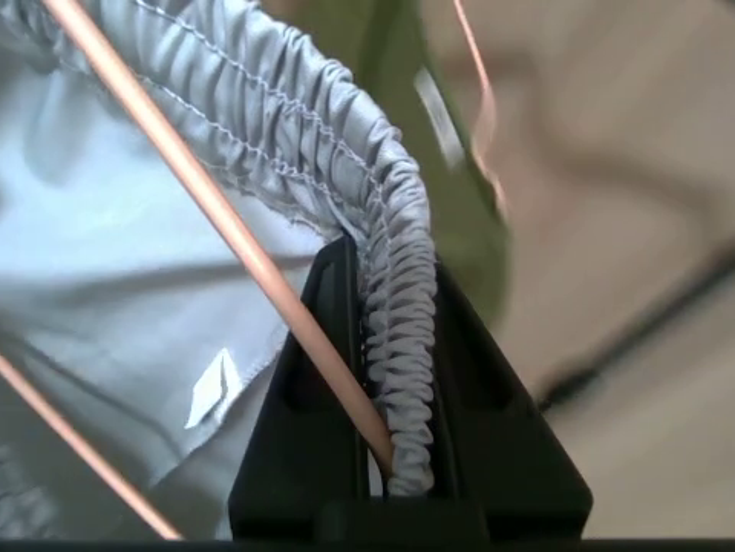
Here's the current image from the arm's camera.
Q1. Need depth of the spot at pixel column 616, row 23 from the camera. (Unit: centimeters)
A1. Roughly 50.4 cm from the viewpoint.

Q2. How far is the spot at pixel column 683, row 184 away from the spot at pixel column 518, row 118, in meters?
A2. The distance is about 0.202 m.

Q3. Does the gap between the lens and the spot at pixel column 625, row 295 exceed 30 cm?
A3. yes

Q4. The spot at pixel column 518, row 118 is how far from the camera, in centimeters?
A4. Roughly 58.5 cm from the viewpoint.

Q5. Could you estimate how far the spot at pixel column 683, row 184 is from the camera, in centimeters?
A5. It's 58.3 cm away.

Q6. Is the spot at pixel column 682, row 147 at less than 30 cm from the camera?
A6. no

